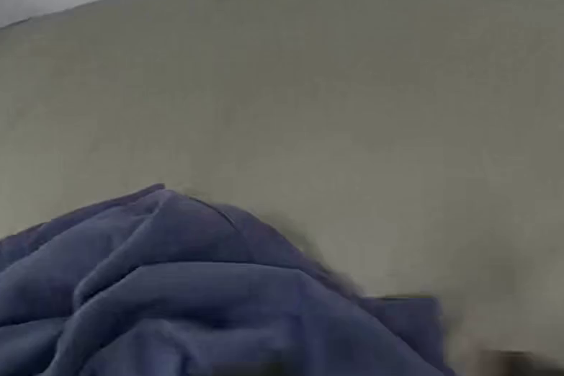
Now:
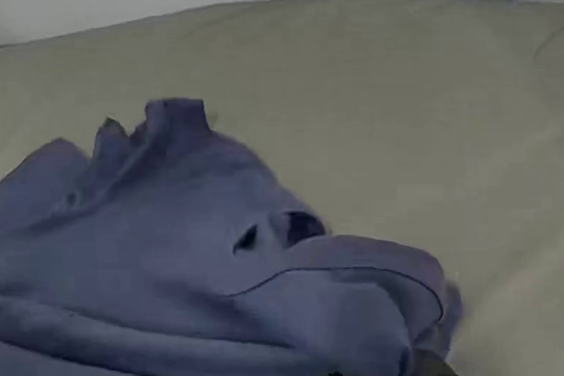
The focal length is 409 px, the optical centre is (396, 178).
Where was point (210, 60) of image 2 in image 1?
[253, 32]
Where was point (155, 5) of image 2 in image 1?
out of view
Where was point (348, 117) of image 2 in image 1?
[464, 122]
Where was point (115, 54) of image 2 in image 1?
[137, 29]
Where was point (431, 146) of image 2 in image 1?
out of view
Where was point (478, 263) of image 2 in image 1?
out of view
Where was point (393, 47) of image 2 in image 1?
[497, 13]
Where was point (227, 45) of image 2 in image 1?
[274, 11]
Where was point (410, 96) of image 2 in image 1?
[545, 88]
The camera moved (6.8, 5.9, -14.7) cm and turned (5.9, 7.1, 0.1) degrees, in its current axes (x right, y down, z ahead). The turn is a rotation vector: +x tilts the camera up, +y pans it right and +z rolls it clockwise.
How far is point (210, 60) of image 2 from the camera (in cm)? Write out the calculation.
Match in image 1: (253, 32)
Lens distortion: too large to triangulate
Depth ≈ 61.8 cm
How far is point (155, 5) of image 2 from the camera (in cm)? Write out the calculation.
Match in image 1: out of view, so can't triangulate
Depth ≈ 95.9 cm
